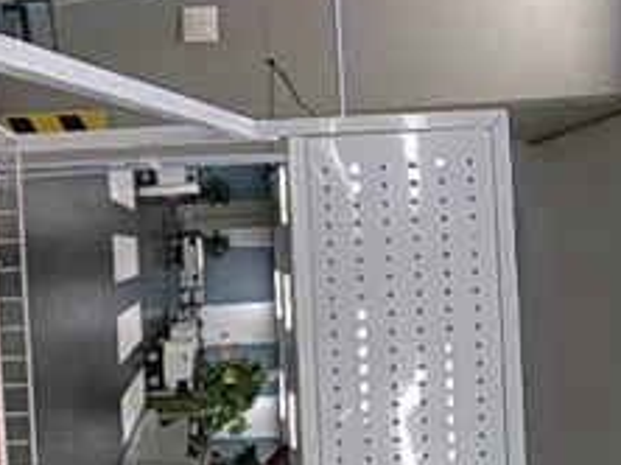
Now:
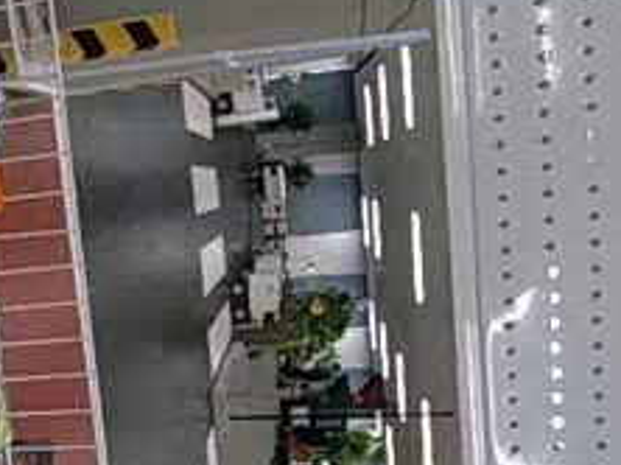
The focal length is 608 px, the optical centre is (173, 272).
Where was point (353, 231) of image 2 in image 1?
[266, 301]
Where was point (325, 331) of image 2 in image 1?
[236, 401]
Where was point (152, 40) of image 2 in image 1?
[81, 126]
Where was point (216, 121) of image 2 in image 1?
[139, 192]
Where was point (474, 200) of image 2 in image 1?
[316, 352]
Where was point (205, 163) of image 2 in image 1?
[127, 233]
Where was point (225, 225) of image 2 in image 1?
[143, 293]
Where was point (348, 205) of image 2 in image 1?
[262, 277]
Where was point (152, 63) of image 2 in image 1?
[81, 147]
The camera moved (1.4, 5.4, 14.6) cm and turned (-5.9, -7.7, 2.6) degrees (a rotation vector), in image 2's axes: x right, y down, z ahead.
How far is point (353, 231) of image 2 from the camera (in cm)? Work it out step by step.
In image 1: (266, 301)
Lens distortion: small
Corrected for the turn = (266, 301) rotated by (5.9, 7.7, -2.6) degrees = (352, 232)
Shift in x = 352 - 353 = -1 px, too small to triangulate
Depth ~ 1127.3 cm
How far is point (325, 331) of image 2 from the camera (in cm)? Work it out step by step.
In image 1: (236, 401)
Lens distortion: small
Corrected for the turn = (236, 401) rotated by (5.9, 7.7, -2.6) degrees = (323, 334)
Shift in y = 334 - 331 = 3 px, too small to triangulate
Depth ~ 840.9 cm
